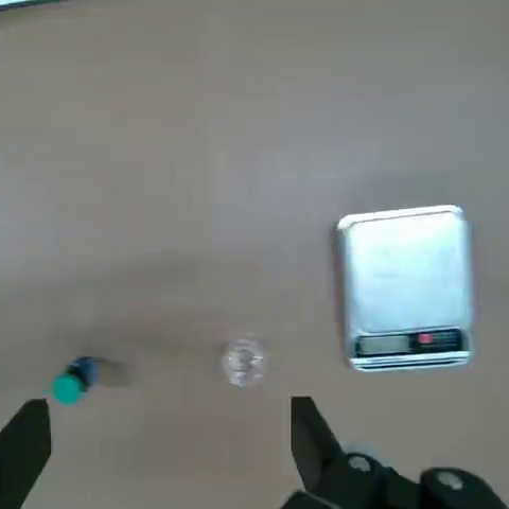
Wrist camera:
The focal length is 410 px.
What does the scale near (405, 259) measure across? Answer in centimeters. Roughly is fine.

15 cm.

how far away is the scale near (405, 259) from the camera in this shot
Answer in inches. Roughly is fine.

20 in.

